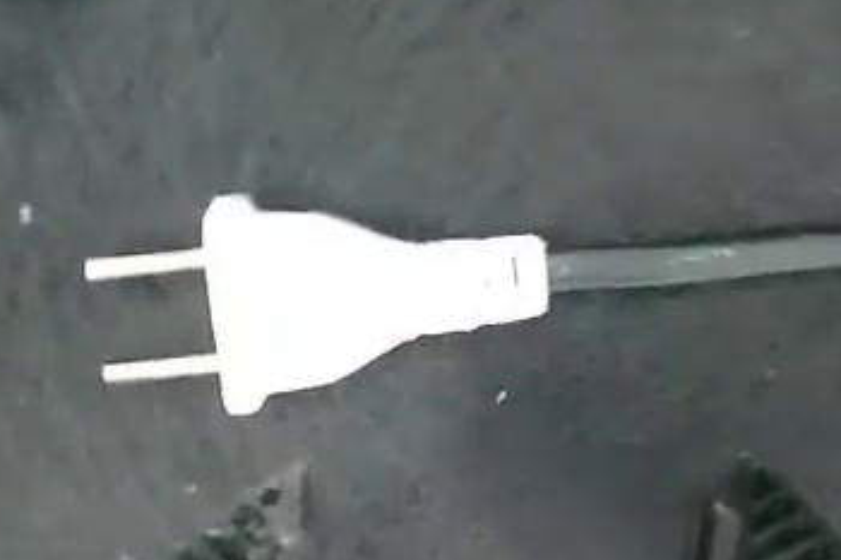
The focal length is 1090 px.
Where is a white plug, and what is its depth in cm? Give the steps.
Location: (318, 294)
Edge pixels: (290, 211), (345, 373)
Size in pixels = sqrt((345 - 290)^2 + (373 - 211)^2) = 171 px
Real size ≈ 2.2 cm
Distance = focal length * real size / size in pixels = 1090 * 2.2 / 171 = 14.0 cm
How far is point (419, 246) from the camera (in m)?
0.133
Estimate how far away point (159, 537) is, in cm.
15.5
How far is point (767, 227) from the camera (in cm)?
13.2
